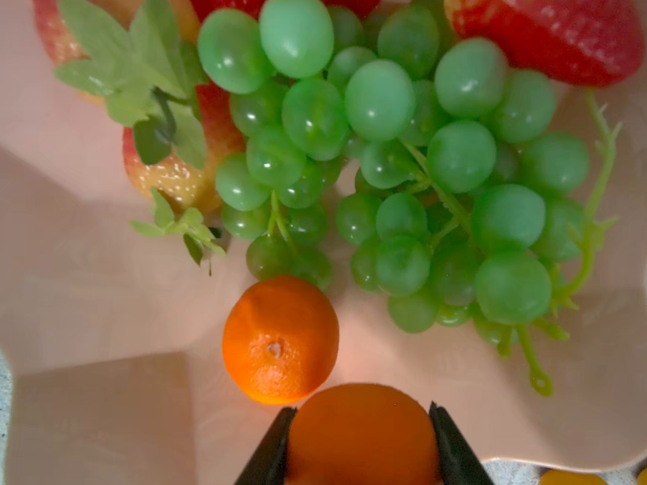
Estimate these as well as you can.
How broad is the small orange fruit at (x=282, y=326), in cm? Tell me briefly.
The small orange fruit at (x=282, y=326) has a width of 3.8 centimetres.
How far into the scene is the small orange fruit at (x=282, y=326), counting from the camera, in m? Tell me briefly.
Looking through the camera, the small orange fruit at (x=282, y=326) is about 0.099 metres away.
